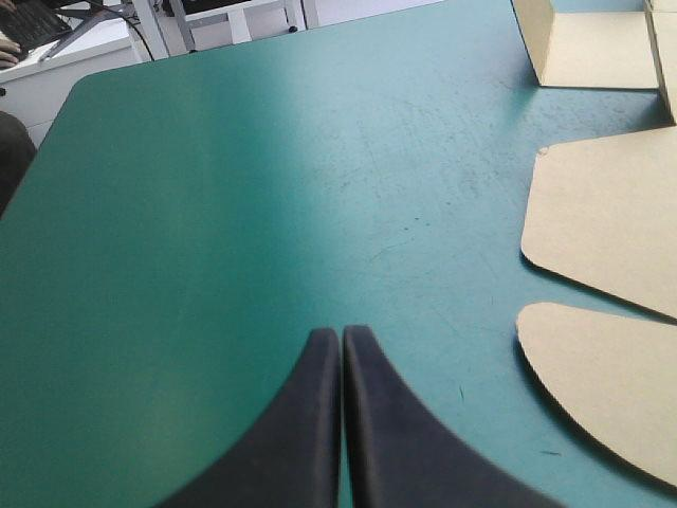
The spot at (604, 391) and the spot at (541, 22): which of them is farther from the lens? Use a full sentence.
Answer: Between the spot at (541, 22) and the spot at (604, 391), the one that lies farther from the camera is the spot at (541, 22).
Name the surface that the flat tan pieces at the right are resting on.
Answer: The green tabletop
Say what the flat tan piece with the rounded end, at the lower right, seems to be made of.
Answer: Wood or cardboard, by its look
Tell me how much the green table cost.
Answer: The photo can't show what the table cost, so I can't tell.
How far is the spot at (604, 391) located from the spot at (146, 416)? Use a full sentence.
Answer: Measured in 3D, the distance from the spot at (604, 391) to the spot at (146, 416) is 0.257m.
If you measured straight from the spot at (291, 113) to the spot at (487, 342) with a ruler, what would you get? Use a full sentence.
Answer: The segment joining the spot at (291, 113) and the spot at (487, 342) has a length of 0.337m.
